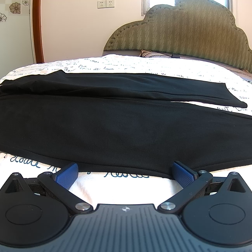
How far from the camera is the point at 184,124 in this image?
173 millimetres

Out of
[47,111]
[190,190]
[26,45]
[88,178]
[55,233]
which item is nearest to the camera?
[55,233]

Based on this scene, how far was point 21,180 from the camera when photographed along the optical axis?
0.220ft

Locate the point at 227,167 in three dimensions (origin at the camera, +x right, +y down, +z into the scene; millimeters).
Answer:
(112, 45, 125)

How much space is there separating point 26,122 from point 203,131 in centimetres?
24.0

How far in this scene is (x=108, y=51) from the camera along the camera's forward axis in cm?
107.0

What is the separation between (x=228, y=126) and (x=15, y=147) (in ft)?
0.96

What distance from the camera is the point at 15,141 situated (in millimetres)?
146

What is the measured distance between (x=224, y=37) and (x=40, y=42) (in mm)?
1786

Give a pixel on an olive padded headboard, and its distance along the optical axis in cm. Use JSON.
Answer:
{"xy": [181, 35], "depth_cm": 99.8}

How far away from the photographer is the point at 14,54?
78.8cm

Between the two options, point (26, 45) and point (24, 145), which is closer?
point (24, 145)

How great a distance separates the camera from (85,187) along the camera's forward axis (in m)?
0.11

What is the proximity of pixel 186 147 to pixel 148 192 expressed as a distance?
0.224 feet

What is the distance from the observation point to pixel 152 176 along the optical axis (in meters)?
0.12

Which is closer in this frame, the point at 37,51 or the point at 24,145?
the point at 24,145

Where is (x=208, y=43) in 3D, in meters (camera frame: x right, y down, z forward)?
(0.775, -0.789, 1.032)

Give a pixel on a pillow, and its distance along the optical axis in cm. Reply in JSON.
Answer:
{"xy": [150, 54], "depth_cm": 100.8}

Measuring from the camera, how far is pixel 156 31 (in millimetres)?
982
